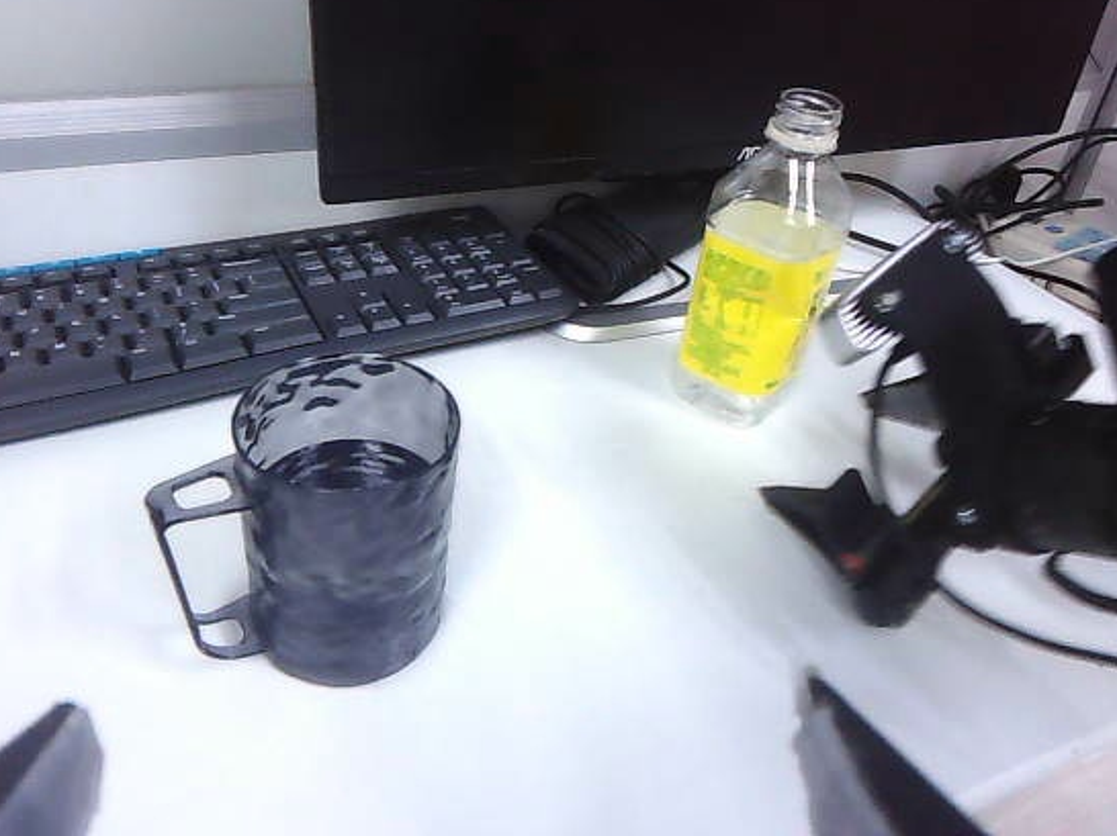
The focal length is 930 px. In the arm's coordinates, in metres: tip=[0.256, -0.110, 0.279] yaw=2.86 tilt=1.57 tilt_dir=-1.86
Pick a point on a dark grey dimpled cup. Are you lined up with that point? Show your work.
Dark grey dimpled cup: pixel (344, 514)
Where the gripper would land if lowered vertically: below the image
Error right in the image ~ -0.040 m
Error up in the image ~ 0.162 m
Image right, in the arm's axes = (cos(yaw), sin(yaw)) = (cos(2.86), sin(2.86)) = (-0.961, 0.278)
Image up, in the arm's axes = (-sin(yaw), cos(yaw)) = (-0.278, -0.961)
Move = error right * image right + error up * image up = -0.040 * (-0.961, 0.278) + 0.162 * (-0.278, -0.961) = (-0.007, -0.167) m
Target = tip + move = (0.256, -0.110) + (-0.007, -0.167) = (0.249, -0.277) m
Distance to move = sqrt((-0.007)**2 + (-0.167)**2) = 0.167 m
Lined up (within 0.02 m)? 0.167 >= 0.02, so no
